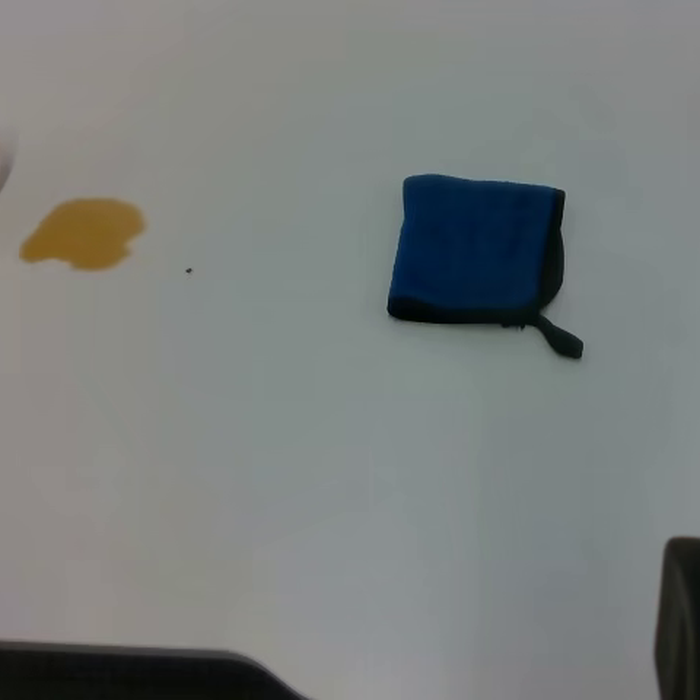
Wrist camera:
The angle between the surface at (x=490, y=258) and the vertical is 87 deg.
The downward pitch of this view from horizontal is 57 deg.
